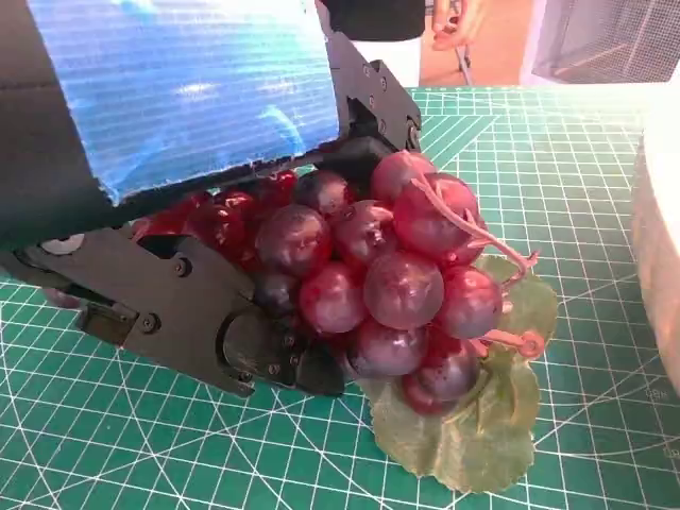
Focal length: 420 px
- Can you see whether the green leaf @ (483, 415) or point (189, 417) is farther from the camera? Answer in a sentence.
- Of the green leaf @ (483, 415) and point (189, 417), the one with the larger depth is point (189, 417).
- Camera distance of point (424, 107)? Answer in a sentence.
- Point (424, 107) appears at a camera distance of 27.1 centimeters.
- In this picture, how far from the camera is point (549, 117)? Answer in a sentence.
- The distance from the camera to point (549, 117) is 24.6 centimeters.
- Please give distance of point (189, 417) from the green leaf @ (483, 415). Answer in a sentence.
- The estimated distance from the green leaf @ (483, 415) to point (189, 417) is 9.2 centimeters.
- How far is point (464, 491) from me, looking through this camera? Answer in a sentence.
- From the viewpoint of this photo, point (464, 491) is 11.0 centimeters away.
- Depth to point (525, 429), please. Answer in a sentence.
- Seen from the camera, point (525, 429) lies at a depth of 11.3 centimeters.
